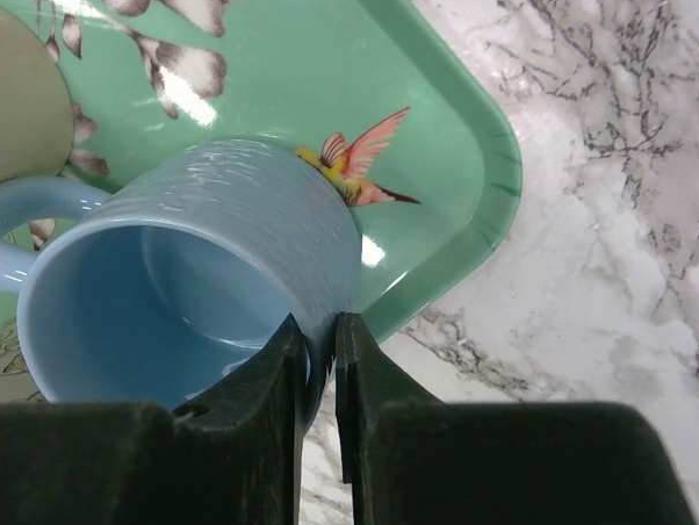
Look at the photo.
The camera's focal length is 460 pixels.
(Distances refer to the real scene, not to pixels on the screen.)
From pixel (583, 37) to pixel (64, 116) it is 0.207 metres.
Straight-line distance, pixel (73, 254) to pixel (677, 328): 0.252 metres.
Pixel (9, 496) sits 0.030 metres from the camera.
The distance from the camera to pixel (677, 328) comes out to 0.215 metres.
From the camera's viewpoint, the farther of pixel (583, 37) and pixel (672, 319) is pixel (672, 319).
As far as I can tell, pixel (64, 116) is 0.185 metres from the camera.
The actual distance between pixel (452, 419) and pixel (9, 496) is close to 0.031 metres.
